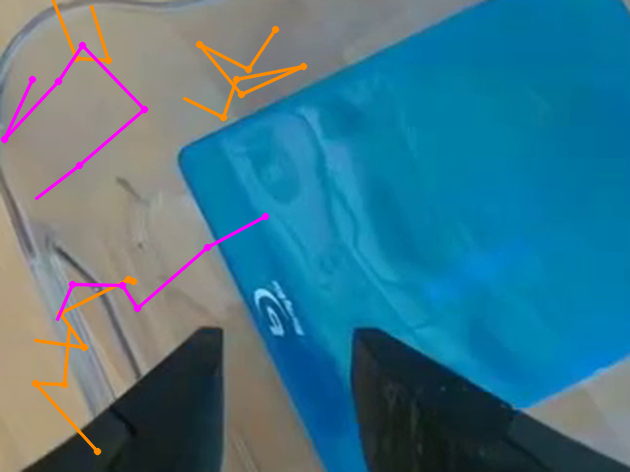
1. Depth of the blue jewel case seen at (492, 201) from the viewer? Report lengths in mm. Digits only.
250
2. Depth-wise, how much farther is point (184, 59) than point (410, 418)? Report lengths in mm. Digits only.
170
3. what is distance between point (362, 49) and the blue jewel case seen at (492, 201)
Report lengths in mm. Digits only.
79
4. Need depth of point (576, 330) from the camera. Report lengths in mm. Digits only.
246
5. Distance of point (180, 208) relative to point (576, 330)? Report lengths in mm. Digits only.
154
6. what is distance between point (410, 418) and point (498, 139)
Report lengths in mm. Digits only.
192
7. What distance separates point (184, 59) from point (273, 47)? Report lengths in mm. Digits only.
36
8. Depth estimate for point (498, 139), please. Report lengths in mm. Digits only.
256
